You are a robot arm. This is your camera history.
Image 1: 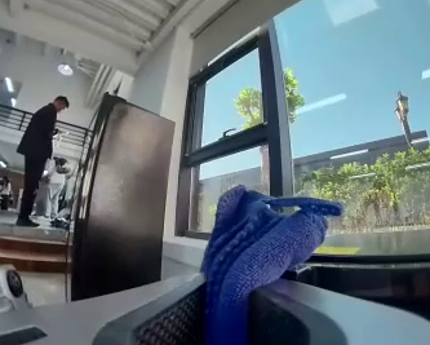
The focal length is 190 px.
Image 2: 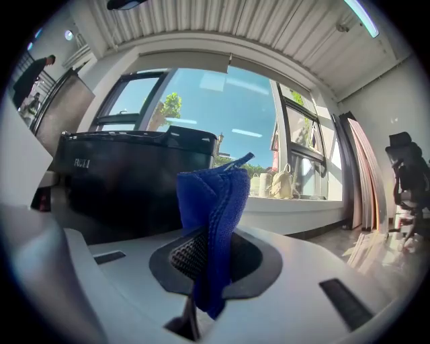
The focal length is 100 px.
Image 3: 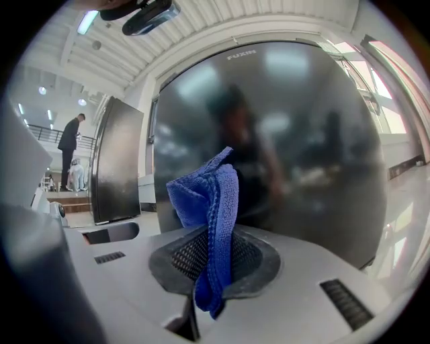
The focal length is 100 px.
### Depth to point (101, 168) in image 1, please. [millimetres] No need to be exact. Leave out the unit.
784

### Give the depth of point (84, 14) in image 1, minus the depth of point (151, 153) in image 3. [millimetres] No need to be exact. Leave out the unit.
425

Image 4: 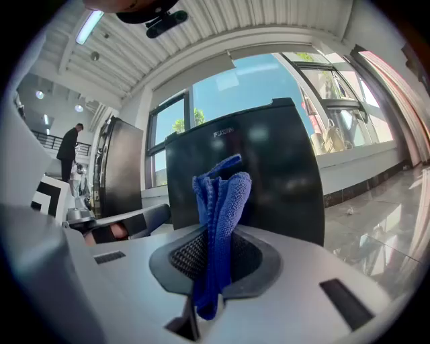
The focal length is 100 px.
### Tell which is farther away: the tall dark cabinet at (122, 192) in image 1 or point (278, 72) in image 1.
point (278, 72) in image 1

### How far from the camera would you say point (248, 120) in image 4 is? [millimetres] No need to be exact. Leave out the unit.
225

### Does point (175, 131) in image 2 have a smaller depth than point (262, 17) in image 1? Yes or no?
Yes

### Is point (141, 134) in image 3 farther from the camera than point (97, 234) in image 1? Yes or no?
Yes

